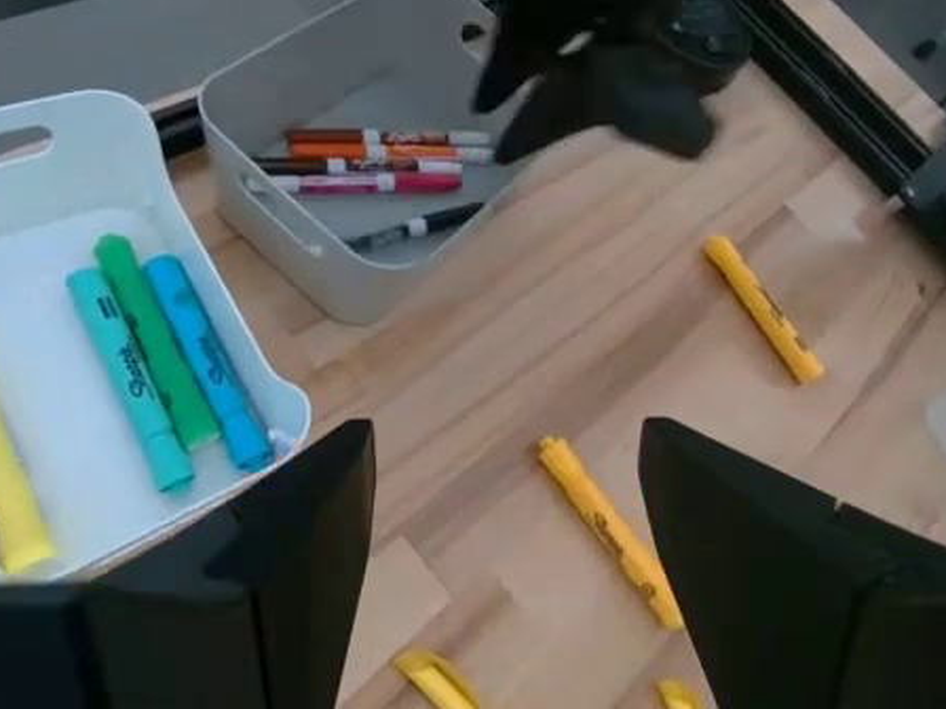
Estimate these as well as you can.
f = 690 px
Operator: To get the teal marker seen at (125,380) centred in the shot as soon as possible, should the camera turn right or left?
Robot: left
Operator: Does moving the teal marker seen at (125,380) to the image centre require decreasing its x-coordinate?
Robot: no
